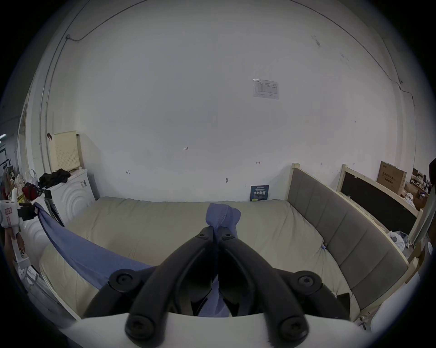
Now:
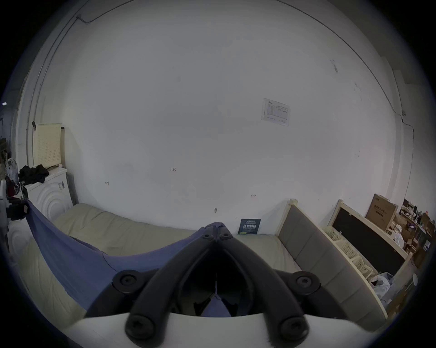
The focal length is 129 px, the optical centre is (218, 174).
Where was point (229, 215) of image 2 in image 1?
[239, 182]
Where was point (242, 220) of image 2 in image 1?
[252, 187]
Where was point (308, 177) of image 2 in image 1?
[306, 143]
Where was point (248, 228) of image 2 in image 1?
[258, 195]
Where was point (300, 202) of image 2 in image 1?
[302, 165]
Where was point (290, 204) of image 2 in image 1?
[293, 168]
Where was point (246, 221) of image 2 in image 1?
[255, 188]
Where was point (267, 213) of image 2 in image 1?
[274, 179]
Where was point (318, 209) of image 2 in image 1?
[322, 174]
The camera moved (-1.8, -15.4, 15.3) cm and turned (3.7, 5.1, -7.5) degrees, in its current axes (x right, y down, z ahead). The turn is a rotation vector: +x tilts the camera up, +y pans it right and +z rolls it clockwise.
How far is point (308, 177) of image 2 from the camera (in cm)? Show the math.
Match in image 1: (306, 143)
Lens distortion: too large to triangulate
Depth ≈ 96.7 cm
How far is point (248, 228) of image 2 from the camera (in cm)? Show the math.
Match in image 1: (258, 195)
Lens distortion: too large to triangulate
Depth ≈ 105.3 cm
